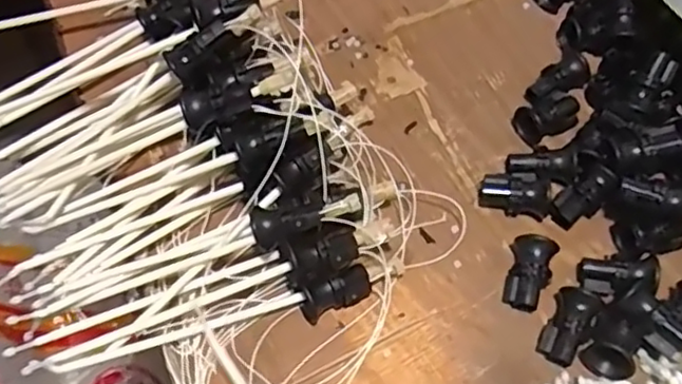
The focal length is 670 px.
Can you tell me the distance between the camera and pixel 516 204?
18.22 inches

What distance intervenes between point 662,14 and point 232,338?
407mm

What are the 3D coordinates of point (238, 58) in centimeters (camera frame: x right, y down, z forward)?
(-7.0, -9.1, 45.5)

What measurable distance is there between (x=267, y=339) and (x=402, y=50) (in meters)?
0.262

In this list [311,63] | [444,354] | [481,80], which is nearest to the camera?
[444,354]

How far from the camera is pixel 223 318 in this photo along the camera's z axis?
16.74 inches

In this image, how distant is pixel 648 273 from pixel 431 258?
14.0cm

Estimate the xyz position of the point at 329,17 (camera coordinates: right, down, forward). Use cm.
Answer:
(-0.9, -14.8, 56.4)

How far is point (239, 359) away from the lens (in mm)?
424

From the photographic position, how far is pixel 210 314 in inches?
16.82

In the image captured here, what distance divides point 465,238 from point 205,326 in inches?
7.30

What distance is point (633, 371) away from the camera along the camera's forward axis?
0.402m

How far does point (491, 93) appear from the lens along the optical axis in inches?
20.76

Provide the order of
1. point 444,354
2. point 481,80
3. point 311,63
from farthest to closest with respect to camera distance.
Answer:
point 481,80 > point 311,63 > point 444,354

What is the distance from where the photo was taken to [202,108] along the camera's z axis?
1.395ft

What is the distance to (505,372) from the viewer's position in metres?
0.425

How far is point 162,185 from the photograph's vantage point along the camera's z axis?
45.1cm

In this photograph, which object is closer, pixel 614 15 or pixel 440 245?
pixel 440 245

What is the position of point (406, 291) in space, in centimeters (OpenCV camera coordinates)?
(4.5, 6.7, 44.9)

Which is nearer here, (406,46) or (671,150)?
(671,150)

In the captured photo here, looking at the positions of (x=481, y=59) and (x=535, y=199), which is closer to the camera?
(x=535, y=199)

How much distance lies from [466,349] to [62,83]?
0.356m

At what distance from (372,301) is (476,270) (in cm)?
7.6
